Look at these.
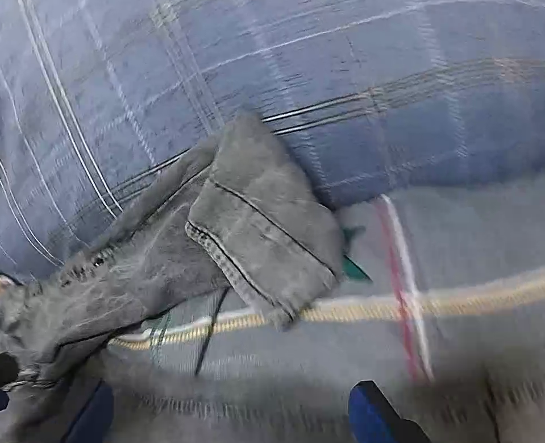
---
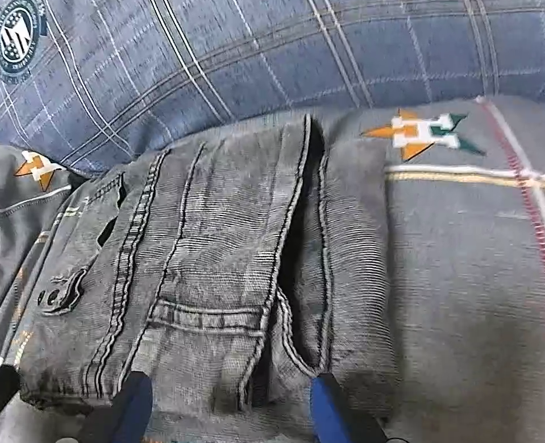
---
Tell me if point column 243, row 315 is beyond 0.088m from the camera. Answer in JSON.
{"estimate": true}
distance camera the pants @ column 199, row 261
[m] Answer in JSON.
{"estimate_m": 0.191}
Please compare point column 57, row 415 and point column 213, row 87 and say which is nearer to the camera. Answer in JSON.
{"estimate": "point column 57, row 415"}
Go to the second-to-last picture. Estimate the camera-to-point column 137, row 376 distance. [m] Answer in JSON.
{"estimate_m": 0.259}
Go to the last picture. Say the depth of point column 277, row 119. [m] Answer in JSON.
{"estimate_m": 0.398}
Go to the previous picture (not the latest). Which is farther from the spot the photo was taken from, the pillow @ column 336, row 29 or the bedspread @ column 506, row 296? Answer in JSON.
{"estimate": "pillow"}
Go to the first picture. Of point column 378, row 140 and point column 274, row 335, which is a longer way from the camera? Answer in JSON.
{"estimate": "point column 378, row 140"}
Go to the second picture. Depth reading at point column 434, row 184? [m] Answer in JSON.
{"estimate_m": 0.251}
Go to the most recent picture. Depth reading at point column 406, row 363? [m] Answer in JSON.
{"estimate_m": 0.165}
